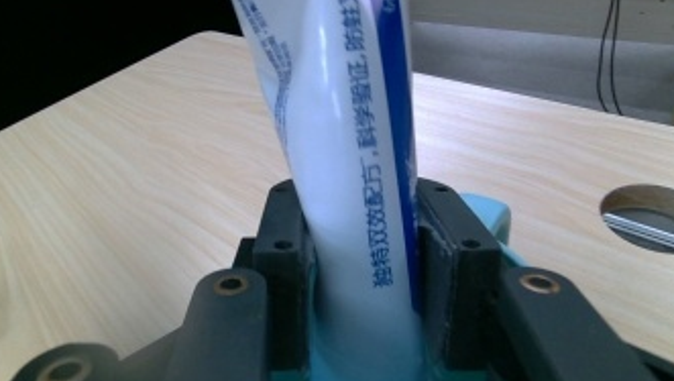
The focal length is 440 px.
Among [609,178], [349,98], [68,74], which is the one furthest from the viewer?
[68,74]

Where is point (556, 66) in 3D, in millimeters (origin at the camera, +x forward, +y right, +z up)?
(1568, 766, 434)

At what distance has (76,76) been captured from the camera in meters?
0.75

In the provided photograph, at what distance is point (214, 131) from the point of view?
37.9cm

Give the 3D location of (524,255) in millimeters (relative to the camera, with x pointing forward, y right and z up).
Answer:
(224, 93, -33)

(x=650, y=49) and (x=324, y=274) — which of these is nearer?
(x=324, y=274)

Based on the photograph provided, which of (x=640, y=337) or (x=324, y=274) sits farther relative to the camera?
(x=640, y=337)

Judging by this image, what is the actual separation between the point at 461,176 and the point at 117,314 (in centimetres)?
21.8

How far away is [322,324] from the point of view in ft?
0.29

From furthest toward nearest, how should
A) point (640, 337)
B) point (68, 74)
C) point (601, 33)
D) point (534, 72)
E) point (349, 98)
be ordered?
point (534, 72) → point (601, 33) → point (68, 74) → point (640, 337) → point (349, 98)

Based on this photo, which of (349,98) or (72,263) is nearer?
(349,98)

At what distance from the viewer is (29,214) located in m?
0.33

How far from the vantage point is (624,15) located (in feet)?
3.85

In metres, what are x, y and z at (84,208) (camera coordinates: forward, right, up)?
(0.324, -0.190, -0.014)

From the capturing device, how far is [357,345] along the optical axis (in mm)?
87

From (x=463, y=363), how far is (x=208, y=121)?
0.36 metres

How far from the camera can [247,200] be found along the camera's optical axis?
298 millimetres

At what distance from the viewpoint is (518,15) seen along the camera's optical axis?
53.15 inches

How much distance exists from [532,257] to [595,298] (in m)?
0.03

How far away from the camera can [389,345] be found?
8.6 centimetres

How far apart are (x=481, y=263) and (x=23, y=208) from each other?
0.38 m
